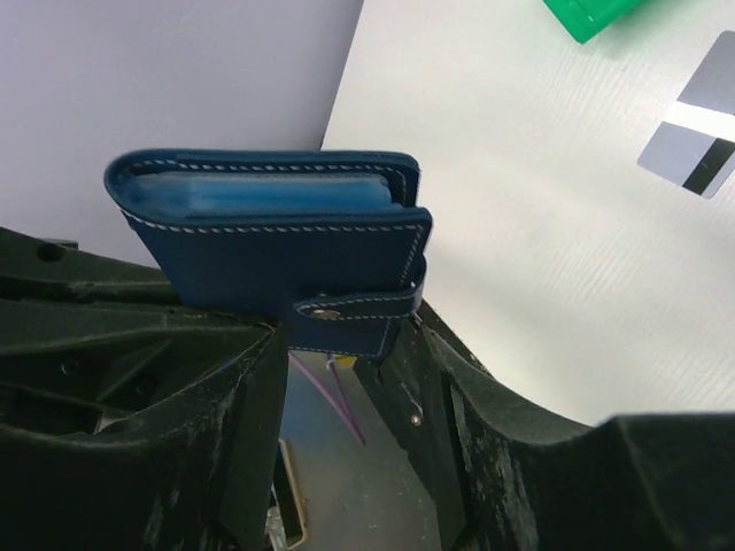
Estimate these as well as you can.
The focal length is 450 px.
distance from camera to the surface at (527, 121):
38.0 centimetres.
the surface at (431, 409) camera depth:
12.0 centimetres.
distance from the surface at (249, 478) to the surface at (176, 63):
65.5 centimetres.
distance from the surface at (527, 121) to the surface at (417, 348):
25.3 centimetres.
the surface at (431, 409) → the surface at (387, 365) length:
42.1 centimetres.
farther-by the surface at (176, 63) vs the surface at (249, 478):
50.8 centimetres.
